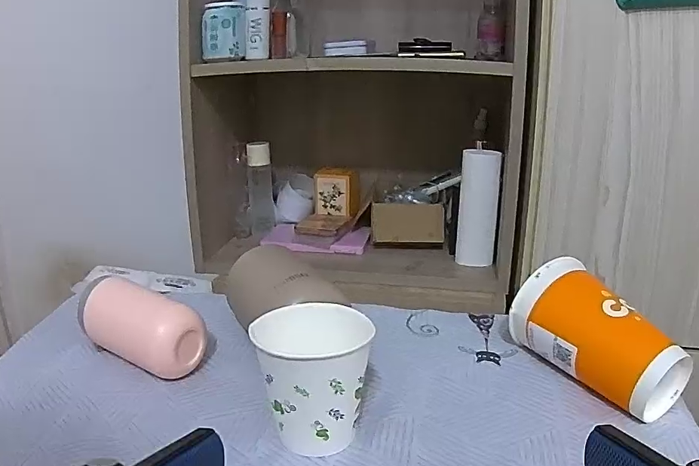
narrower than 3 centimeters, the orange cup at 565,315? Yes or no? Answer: No
